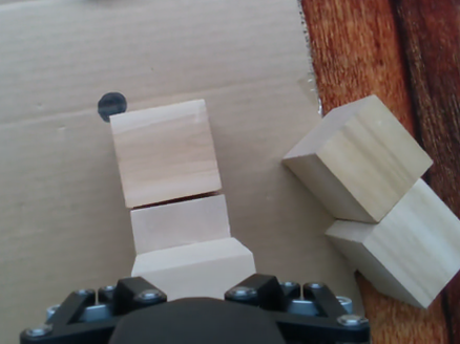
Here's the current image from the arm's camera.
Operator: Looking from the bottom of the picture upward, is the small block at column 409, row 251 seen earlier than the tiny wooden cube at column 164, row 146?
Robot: yes
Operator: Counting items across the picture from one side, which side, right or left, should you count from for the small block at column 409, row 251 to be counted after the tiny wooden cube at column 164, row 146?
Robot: left
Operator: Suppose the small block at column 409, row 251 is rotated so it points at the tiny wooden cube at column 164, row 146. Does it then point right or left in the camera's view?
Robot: left
